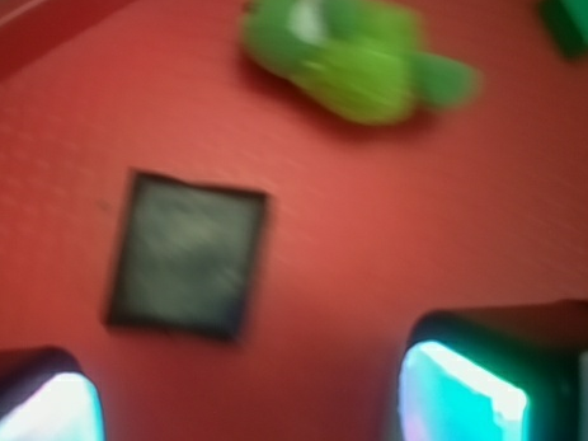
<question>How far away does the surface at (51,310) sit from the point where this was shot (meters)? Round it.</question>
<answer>It's about 0.13 m away.</answer>
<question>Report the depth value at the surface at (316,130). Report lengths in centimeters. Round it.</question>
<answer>15 cm.</answer>
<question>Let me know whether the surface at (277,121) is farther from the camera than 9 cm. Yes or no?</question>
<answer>Yes.</answer>
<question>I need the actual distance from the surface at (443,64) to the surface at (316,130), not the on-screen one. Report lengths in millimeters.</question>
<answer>I'd say 47 mm.</answer>
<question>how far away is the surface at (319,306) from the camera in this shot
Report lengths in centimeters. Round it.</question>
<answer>Maybe 15 cm.</answer>
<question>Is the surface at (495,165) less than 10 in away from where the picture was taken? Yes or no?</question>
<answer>Yes.</answer>
